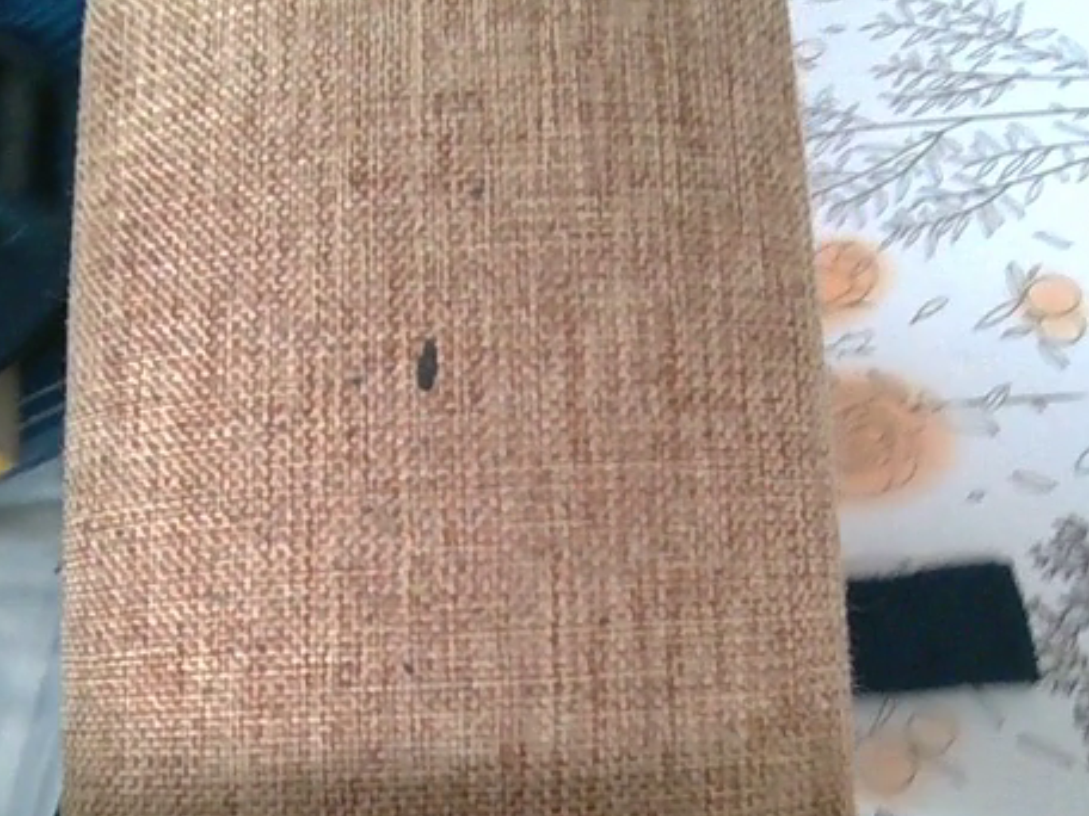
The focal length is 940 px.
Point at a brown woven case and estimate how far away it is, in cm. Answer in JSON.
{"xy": [440, 526], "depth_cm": 6.1}
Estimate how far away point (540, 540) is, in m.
0.061
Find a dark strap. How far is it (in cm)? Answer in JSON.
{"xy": [942, 621], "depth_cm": 18.1}
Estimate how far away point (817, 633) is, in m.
0.062
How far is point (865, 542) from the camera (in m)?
0.190
